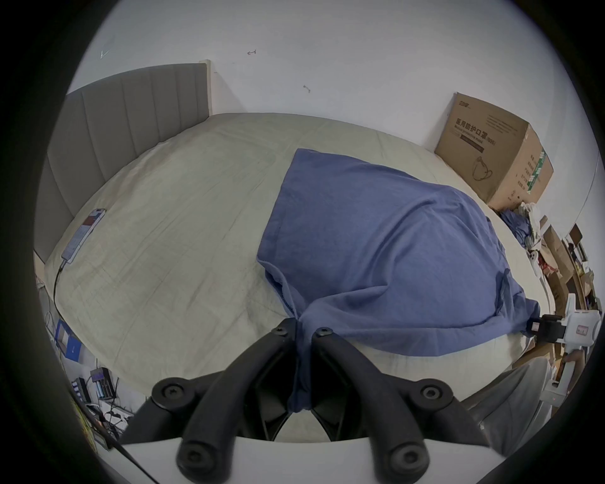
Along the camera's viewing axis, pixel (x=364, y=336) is 15.3 centimeters out.
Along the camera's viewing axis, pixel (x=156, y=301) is 14.9 centimeters out.
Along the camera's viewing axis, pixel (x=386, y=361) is 14.3 centimeters out.
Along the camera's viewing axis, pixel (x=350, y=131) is 70.9 centimeters out.
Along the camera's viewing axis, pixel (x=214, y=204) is 26.5 centimeters out.
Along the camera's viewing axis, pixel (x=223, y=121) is 68.1 centimeters out.
